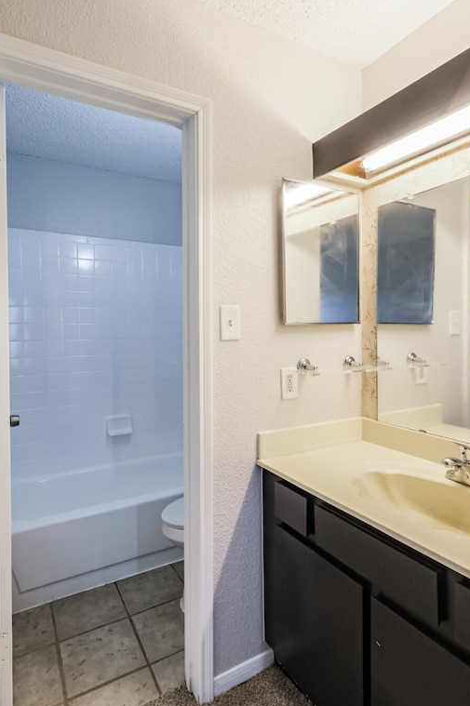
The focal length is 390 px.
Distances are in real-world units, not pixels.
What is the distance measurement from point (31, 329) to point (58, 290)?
0.31 metres

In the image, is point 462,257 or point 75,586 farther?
point 75,586

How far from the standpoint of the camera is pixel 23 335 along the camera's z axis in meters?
2.57

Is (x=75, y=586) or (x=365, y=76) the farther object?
(x=75, y=586)

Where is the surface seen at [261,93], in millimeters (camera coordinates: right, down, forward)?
(103, -996, 1437)

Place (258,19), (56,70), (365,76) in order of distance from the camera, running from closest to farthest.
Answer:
(56,70) → (258,19) → (365,76)

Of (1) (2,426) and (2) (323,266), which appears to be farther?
(2) (323,266)

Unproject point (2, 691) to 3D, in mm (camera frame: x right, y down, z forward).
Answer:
(-704, 1020, 1295)

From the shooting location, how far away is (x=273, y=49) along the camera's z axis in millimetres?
1450

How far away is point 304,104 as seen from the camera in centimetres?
153

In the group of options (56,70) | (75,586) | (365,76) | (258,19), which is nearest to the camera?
(56,70)

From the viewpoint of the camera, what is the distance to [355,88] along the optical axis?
167 cm

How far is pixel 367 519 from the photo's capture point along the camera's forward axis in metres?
1.06

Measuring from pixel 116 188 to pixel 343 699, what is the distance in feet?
9.58

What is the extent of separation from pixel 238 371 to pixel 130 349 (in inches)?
64.7

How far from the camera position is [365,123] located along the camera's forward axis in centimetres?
132

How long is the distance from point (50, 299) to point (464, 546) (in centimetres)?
258

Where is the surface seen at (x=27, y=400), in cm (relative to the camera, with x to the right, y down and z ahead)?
(-133, 29, 260)

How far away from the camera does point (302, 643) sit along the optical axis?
1380 mm

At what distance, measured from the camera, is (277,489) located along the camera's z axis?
4.73 ft

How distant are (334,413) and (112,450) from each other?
5.97ft

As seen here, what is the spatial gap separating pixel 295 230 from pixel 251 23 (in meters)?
0.78

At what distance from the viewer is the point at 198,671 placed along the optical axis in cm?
149
